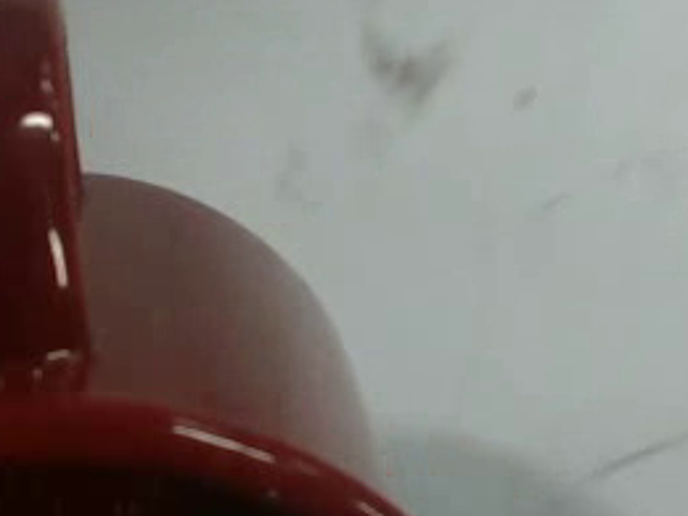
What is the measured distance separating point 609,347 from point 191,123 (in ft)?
0.360

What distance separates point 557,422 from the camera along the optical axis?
37.5cm

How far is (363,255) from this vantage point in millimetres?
374

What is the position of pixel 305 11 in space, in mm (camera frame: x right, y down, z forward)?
(-9, -58, 378)

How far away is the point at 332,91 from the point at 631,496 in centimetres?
11.6

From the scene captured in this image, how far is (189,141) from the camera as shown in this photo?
14.68 inches

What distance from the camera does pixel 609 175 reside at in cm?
38.1

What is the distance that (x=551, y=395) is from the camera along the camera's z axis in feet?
1.232

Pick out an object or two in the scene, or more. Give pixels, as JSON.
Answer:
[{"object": "handle", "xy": [1, 175]}]

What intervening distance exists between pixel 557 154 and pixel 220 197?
3.09 inches

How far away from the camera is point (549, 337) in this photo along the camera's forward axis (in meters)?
0.377

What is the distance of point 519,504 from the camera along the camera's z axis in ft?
1.222

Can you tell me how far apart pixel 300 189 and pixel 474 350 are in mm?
55

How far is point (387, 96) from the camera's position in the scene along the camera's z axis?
378 mm

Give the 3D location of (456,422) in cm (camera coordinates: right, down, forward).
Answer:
(2.6, 3.8, 37.3)
